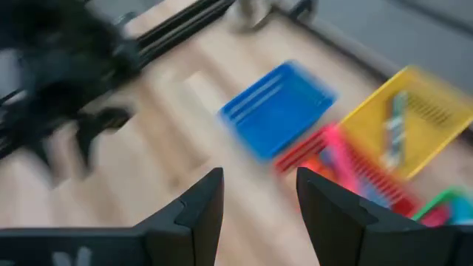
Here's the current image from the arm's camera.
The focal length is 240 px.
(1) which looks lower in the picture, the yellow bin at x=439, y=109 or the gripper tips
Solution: the gripper tips
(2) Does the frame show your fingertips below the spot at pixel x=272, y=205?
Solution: no
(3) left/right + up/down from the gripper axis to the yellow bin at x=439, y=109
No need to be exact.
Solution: 30 centimetres right, 4 centimetres down
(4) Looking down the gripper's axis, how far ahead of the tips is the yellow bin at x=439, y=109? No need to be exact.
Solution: 26 centimetres
